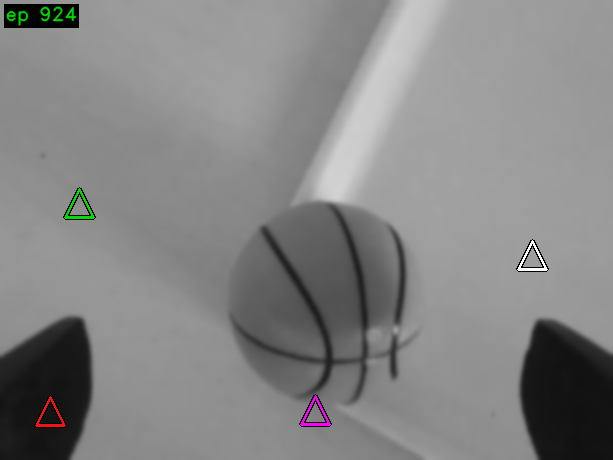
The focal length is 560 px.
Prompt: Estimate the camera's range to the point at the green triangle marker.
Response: 23.6 cm

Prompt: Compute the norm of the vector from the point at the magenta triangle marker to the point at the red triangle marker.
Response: 12.1 cm

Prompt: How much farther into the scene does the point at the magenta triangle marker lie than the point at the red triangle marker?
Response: 10.9 cm

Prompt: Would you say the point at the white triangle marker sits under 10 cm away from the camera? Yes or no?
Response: no

